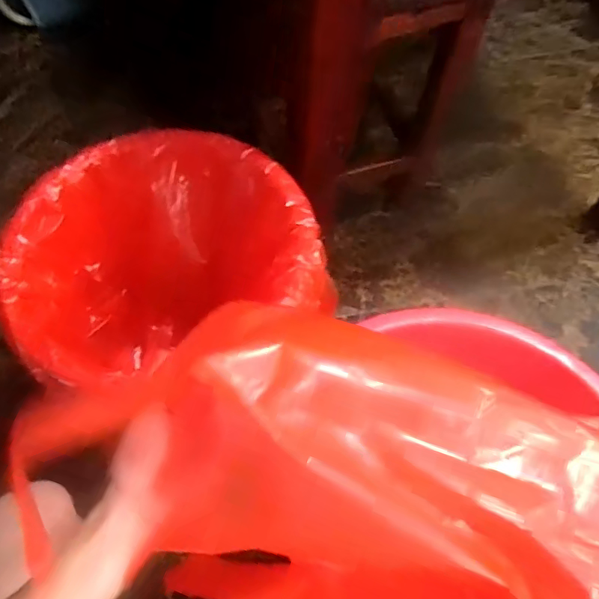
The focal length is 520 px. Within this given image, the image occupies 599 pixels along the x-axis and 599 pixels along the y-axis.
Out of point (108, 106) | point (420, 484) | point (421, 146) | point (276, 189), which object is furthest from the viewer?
point (108, 106)

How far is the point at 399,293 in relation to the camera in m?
0.99

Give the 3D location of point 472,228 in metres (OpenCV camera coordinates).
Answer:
(0.321, -0.135, 1.073)

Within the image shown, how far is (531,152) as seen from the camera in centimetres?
120.4

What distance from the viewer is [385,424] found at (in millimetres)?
308

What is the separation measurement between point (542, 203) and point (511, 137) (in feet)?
0.62

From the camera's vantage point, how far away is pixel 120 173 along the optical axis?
2.268ft

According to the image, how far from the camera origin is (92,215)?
2.237 feet

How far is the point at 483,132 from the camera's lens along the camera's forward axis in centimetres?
122.5

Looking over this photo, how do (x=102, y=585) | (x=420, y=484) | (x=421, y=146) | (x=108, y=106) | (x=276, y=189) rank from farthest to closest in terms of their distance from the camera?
(x=108, y=106) → (x=421, y=146) → (x=276, y=189) → (x=102, y=585) → (x=420, y=484)

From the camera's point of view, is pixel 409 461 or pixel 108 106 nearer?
pixel 409 461

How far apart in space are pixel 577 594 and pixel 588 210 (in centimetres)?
96.4

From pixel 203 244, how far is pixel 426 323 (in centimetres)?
34.9

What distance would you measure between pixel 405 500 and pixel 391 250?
0.77 meters

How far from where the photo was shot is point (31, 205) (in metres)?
0.59

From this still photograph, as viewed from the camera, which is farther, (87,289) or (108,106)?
(108,106)

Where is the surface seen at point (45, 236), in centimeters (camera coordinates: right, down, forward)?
(-32.6, -8.1, 61.7)

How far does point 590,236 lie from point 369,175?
0.42m

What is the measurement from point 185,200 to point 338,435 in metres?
0.50

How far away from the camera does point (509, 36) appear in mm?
1356

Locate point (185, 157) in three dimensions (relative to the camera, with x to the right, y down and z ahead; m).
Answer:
(-0.158, -0.191, 0.686)

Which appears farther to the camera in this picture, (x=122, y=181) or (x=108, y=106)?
(x=108, y=106)

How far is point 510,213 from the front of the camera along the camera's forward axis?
108.4cm
